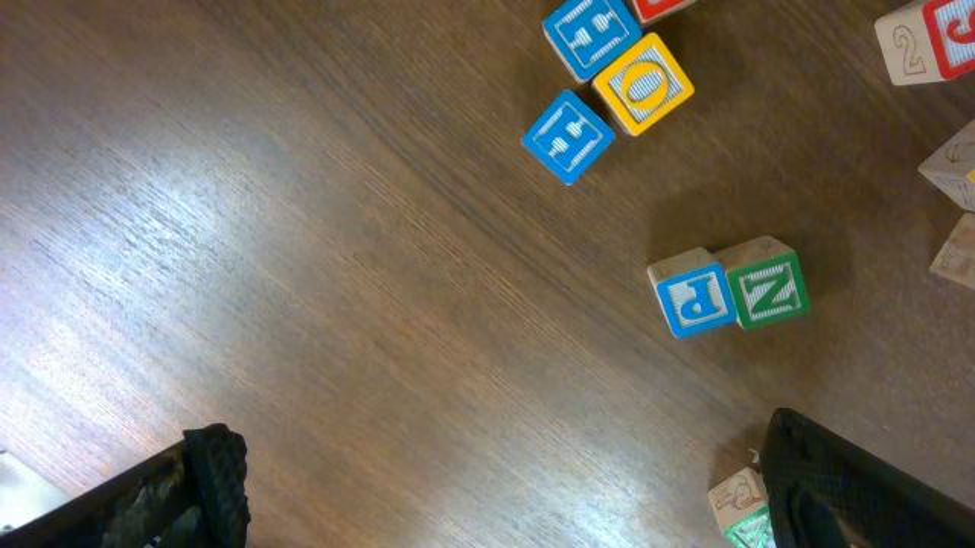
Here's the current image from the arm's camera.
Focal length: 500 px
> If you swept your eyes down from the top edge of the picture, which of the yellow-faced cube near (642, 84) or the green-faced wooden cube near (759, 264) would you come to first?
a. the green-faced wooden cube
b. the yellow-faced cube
b
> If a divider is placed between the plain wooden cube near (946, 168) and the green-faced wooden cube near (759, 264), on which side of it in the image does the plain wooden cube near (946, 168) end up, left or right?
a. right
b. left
a
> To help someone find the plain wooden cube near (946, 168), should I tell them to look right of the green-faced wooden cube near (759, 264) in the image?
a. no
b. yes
b
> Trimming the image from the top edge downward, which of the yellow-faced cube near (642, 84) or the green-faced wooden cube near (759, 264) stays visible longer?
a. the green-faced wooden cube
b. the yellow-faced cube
a
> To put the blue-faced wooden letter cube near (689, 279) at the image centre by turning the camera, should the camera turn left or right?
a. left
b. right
b
